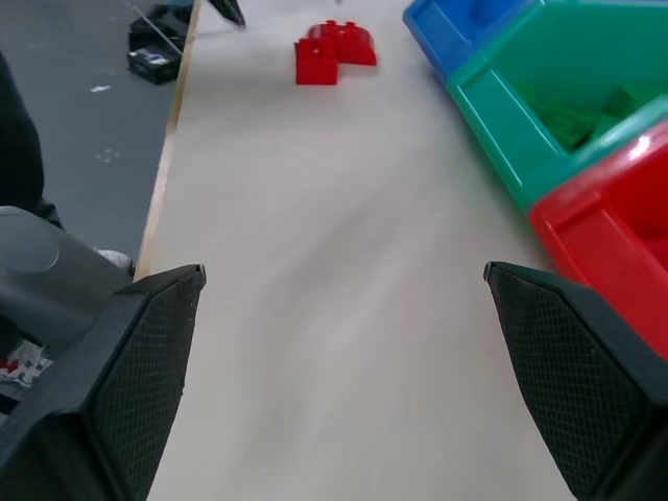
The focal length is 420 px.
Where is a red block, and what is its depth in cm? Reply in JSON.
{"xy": [316, 62], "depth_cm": 29.2}
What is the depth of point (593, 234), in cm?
16.1
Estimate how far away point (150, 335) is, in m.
0.071
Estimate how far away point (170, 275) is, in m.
0.089
